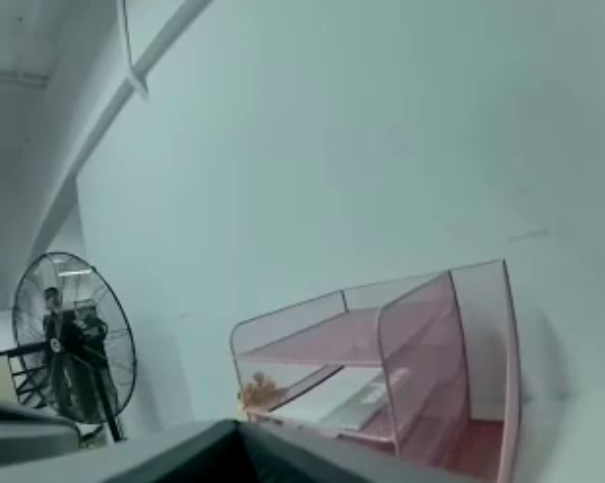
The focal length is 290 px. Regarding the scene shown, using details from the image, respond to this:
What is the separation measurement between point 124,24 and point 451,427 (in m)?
1.811

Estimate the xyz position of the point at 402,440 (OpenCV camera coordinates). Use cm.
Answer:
(10.1, 18.4, 24.0)

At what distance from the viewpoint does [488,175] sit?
49.8cm

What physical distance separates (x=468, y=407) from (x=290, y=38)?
91.6 cm

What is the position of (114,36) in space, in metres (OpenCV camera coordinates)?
(-0.915, -1.108, 1.204)

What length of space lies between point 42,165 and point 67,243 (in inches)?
33.94

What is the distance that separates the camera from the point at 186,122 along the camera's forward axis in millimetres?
945

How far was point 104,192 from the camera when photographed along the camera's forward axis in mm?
1348

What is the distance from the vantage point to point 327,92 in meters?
0.664

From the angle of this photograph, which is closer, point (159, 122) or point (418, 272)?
point (418, 272)

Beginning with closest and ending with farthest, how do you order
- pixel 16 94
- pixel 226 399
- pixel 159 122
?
1. pixel 226 399
2. pixel 159 122
3. pixel 16 94

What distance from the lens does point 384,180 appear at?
60.1cm

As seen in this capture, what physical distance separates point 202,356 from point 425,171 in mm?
855

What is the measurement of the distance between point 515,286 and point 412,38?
51.6cm

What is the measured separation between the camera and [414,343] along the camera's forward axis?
0.999 feet

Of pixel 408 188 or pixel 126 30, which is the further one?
pixel 126 30

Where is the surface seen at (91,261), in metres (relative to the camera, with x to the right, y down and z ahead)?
(-1.260, 0.092, 1.494)

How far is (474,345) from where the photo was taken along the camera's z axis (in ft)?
1.544

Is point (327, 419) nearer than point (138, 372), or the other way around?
point (327, 419)

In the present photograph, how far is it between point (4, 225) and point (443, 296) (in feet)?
17.447

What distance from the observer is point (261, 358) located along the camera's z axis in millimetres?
362

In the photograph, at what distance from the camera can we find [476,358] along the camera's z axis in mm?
468

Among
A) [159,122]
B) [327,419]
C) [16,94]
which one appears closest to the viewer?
[327,419]
